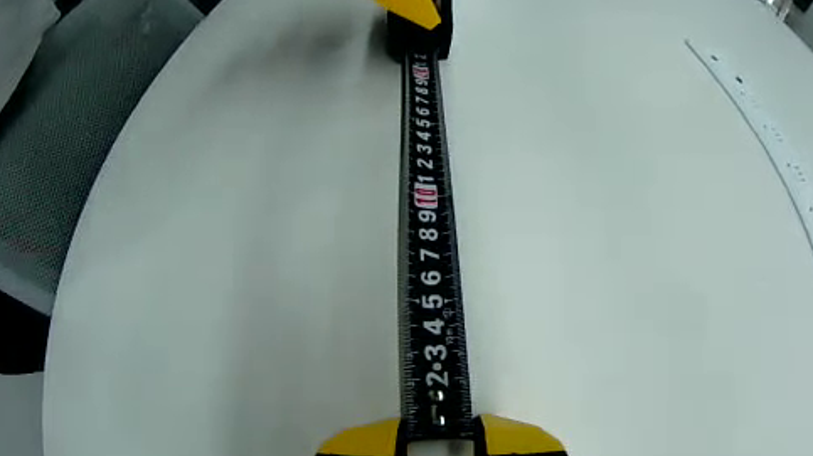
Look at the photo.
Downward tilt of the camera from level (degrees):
59
